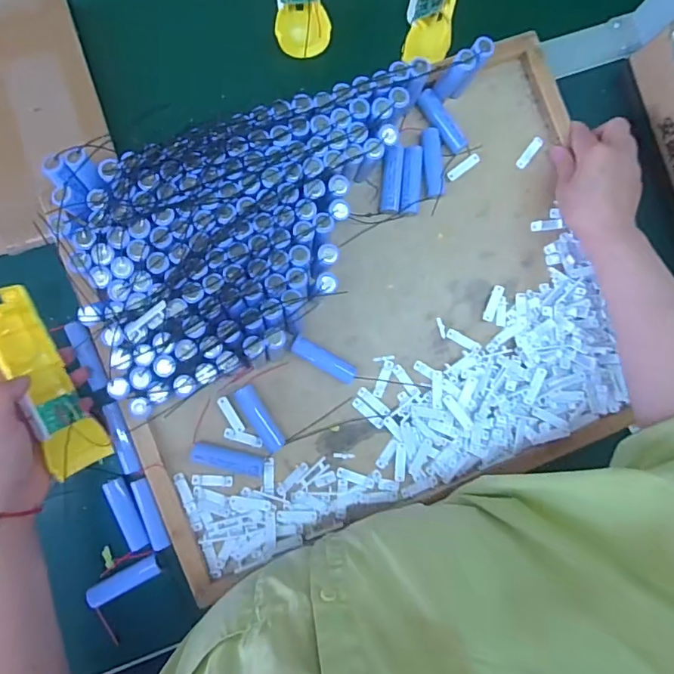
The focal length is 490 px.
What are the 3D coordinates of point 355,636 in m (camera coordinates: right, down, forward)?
(0.010, 0.166, 0.274)

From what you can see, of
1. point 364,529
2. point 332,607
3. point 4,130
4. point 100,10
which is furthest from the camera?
point 100,10

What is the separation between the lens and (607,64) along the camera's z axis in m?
0.507

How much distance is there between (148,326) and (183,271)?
0.170 feet

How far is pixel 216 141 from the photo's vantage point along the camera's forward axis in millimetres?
405

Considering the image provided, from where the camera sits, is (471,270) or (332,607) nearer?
(332,607)

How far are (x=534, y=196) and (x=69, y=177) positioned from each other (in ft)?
1.403

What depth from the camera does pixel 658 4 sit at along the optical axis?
1.578ft

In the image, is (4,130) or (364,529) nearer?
(364,529)

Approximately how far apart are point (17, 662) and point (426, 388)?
374mm

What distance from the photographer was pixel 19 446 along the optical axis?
364mm

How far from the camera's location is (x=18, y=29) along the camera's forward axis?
1.483ft

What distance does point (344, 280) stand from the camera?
0.480 metres

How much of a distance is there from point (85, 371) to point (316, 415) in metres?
0.212

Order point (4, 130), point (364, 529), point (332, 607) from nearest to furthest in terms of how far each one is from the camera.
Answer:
point (332, 607), point (364, 529), point (4, 130)

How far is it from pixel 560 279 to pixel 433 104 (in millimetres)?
211

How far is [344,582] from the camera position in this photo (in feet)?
1.057

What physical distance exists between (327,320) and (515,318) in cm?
18.5

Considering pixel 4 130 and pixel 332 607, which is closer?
pixel 332 607

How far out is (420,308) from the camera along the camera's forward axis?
19.18 inches

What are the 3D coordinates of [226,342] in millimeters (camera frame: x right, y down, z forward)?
(-90, 5, 404)

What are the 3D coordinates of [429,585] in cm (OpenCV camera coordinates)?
(5.7, 15.2, 30.2)

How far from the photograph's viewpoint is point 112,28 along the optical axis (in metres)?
0.518
